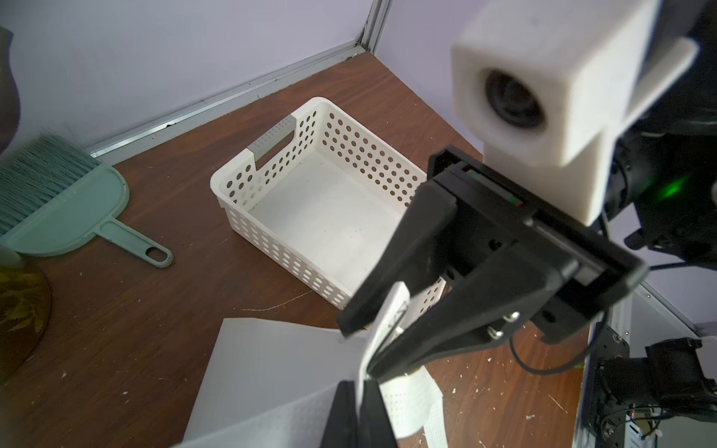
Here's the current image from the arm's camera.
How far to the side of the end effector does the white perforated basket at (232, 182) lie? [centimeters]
The lateral shift required before the jaws line up with the white perforated basket at (232, 182) is 14.2 cm to the left.

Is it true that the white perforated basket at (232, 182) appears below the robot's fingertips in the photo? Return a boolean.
False.

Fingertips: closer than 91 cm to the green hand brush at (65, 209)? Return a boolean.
true

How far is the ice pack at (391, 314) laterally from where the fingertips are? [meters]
Compared with the fingertips, the ice pack at (391, 314) sits off to the side by 0.014 m to the right.

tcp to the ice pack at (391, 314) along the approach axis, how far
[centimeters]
The forward distance from the fingertips along the tool axis to the ice pack at (391, 314) is 2.3 cm.

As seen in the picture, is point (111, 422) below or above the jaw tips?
In the picture, point (111, 422) is below the jaw tips.

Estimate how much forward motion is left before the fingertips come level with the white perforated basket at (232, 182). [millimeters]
For the fingertips to be even with the white perforated basket at (232, 182), the arm must advance 220 mm.

